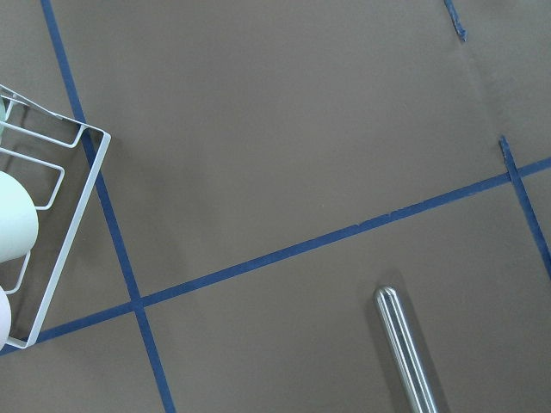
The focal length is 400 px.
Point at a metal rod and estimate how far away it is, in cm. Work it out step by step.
Location: (405, 352)
Edges: (393, 355), (415, 347)
Size in pixels = sqrt((415 - 393)^2 + (355 - 347)^2) = 23 px
Real size ≈ 2.2 cm
Distance = focal length * real size / size in pixels = 400 * 2.2 / 23 = 38.3 cm
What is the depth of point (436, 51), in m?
0.414
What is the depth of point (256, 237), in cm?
40.2
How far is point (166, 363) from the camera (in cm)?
39.4
